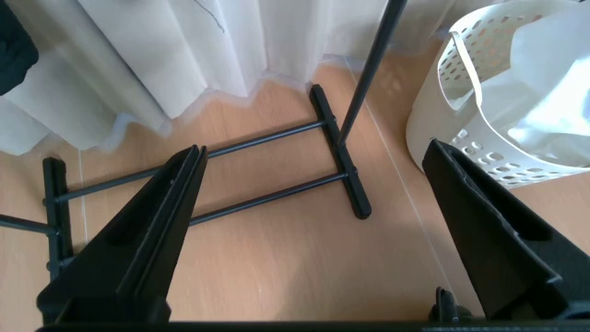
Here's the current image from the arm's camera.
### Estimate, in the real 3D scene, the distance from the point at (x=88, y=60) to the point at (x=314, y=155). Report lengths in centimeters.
56.0

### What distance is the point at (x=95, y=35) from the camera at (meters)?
0.529

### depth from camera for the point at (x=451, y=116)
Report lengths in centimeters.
57.7

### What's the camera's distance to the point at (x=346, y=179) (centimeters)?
80.8

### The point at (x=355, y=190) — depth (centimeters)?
78.6

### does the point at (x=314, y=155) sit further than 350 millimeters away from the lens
Yes

